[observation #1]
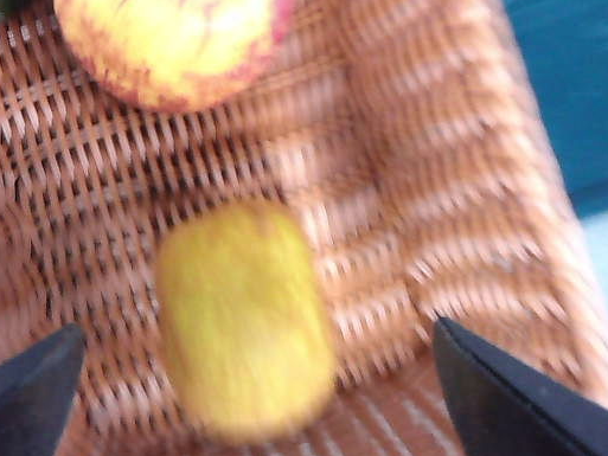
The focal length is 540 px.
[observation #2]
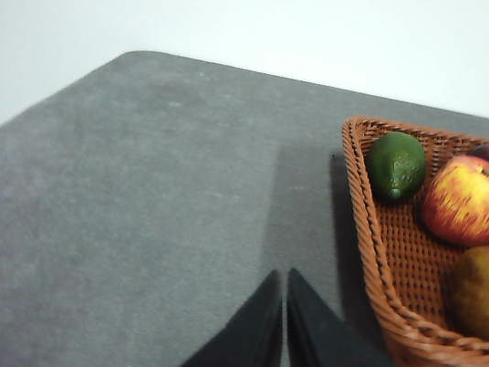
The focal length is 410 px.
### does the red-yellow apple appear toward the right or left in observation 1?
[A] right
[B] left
[B] left

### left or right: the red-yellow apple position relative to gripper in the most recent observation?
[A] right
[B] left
[A] right

